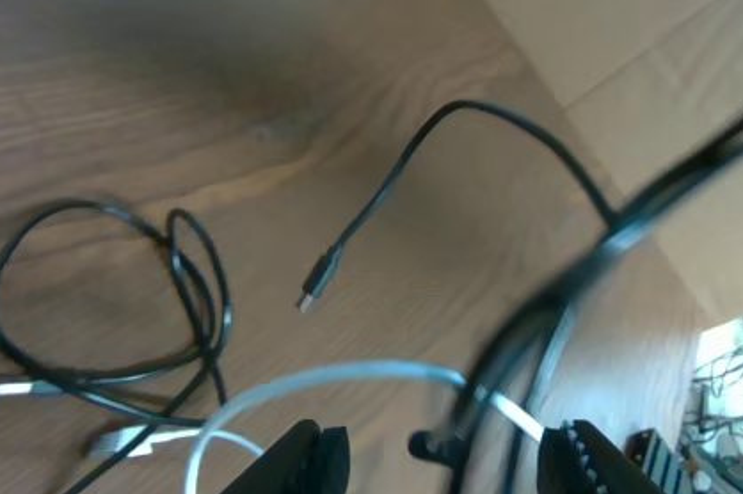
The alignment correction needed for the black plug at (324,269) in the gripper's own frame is 8.7 cm left and 12.3 cm down.
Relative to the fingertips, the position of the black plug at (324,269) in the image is higher.
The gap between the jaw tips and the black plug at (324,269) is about 33.2 cm.
